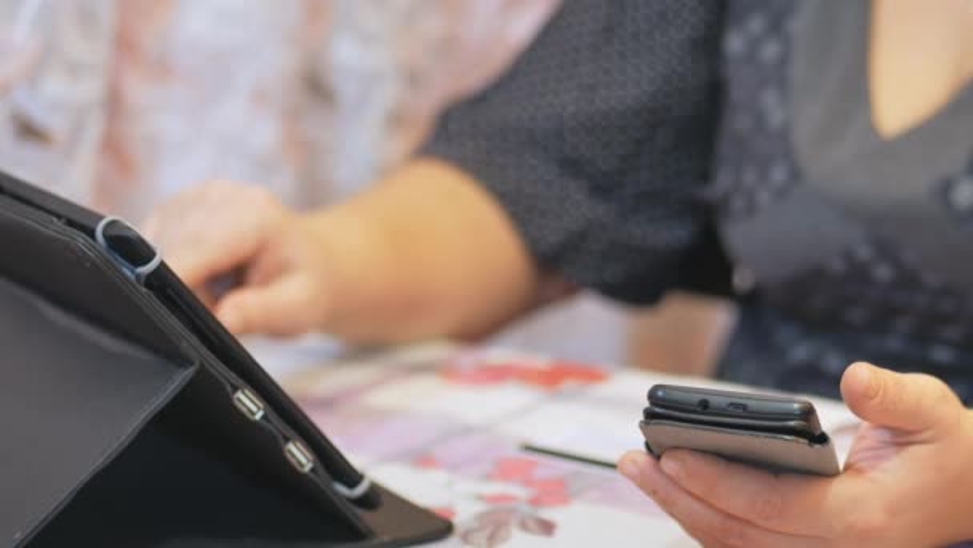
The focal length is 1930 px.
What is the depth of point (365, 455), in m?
0.929
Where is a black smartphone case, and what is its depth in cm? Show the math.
Location: (740, 444)
Edge pixels: (639, 427), (837, 460)
Apparent span = √((837 − 639)² + (460 − 427)²) = 201 px
Actual span ≈ 7.3 cm
Distance from the camera = focal length × actual span ÷ apparent span = 1930 × 7.3 ÷ 201 = 70.1 cm
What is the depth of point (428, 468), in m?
0.905
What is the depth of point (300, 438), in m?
0.777
